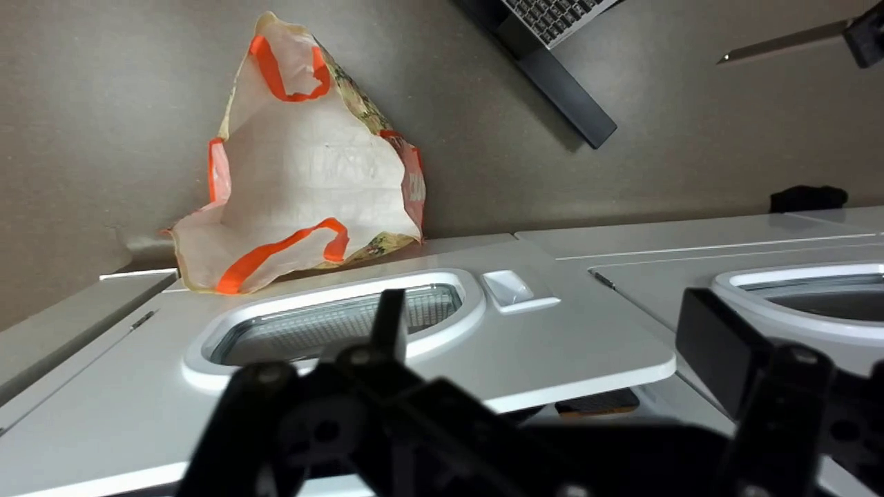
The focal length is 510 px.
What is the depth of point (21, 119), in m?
1.070
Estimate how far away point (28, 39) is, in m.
1.038
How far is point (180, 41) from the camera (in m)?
1.066
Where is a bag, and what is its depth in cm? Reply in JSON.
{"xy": [318, 192], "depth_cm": 115.1}
